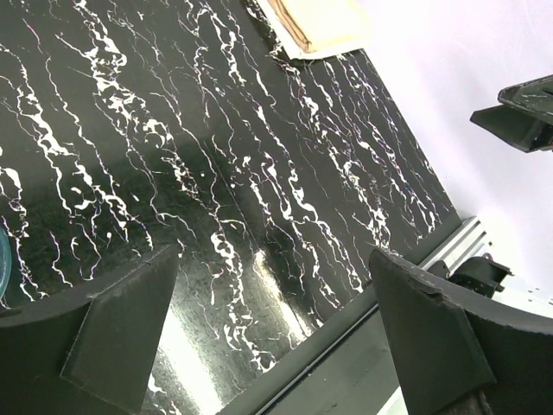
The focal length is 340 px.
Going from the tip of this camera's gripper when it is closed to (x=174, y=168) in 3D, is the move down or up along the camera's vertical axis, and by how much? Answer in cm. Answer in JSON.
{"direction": "up", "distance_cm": 8.1}

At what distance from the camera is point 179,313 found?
42.8cm

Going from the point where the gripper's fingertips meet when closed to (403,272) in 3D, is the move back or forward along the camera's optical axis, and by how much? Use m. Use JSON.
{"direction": "back", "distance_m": 0.035}

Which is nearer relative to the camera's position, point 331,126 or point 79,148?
point 79,148

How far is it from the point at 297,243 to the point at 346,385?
0.750 feet

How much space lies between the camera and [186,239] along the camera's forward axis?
18.16 inches

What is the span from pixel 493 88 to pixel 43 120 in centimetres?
80.7

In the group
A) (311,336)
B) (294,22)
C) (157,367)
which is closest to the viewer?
(157,367)

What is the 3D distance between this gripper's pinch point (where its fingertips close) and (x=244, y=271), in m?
0.350

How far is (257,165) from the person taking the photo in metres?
0.557

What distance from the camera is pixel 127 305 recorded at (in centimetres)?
10.0

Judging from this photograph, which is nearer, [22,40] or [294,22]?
[22,40]

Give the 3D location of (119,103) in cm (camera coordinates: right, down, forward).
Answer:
(-22.4, -15.2, 47.4)

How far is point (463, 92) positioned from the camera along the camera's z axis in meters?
0.739

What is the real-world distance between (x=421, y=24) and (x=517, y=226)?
511 millimetres

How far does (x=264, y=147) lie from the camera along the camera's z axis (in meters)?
0.576

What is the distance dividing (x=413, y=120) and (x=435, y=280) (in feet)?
2.656

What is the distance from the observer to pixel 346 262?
58.7 cm

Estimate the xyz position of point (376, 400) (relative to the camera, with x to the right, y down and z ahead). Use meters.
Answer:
(0.155, 0.299, 0.526)

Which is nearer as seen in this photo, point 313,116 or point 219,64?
point 219,64

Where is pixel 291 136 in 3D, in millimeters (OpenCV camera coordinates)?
(25, -135, 613)

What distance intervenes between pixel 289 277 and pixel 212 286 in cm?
12.6

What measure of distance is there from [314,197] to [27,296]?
426 mm

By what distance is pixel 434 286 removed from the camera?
97 millimetres

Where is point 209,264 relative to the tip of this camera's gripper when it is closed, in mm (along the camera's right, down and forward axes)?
(-92, 56, 317)

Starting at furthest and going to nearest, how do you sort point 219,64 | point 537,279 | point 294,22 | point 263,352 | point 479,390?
point 537,279 > point 294,22 > point 219,64 > point 263,352 > point 479,390

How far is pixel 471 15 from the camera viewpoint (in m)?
0.679
